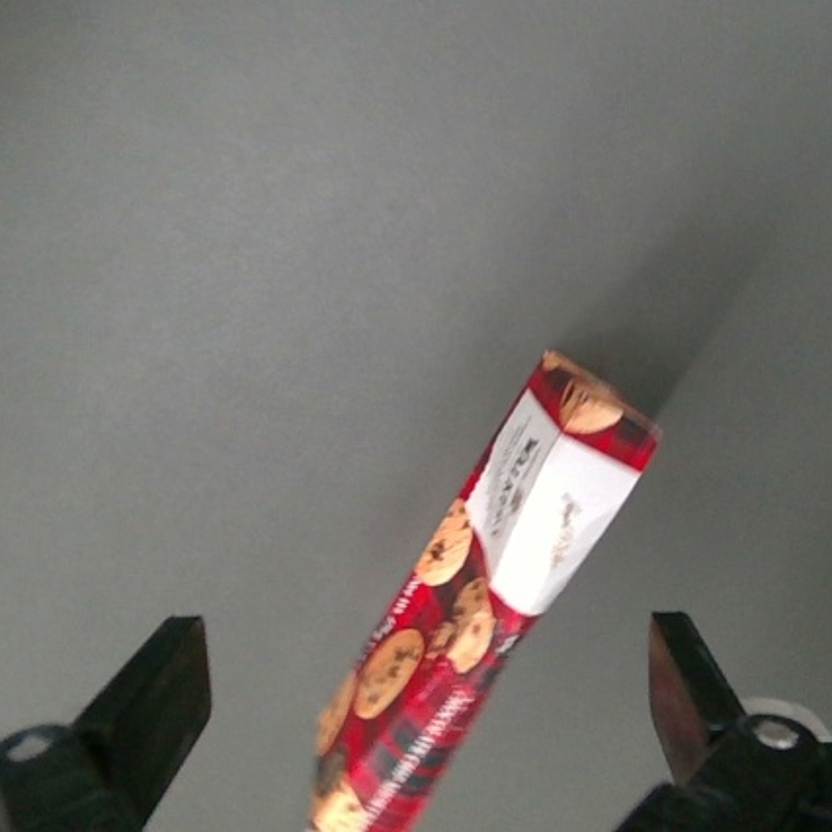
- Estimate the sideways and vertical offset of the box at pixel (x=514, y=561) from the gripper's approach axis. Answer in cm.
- right by 2.8 cm / down by 5.2 cm
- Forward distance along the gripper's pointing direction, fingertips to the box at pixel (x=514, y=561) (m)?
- 0.150 m
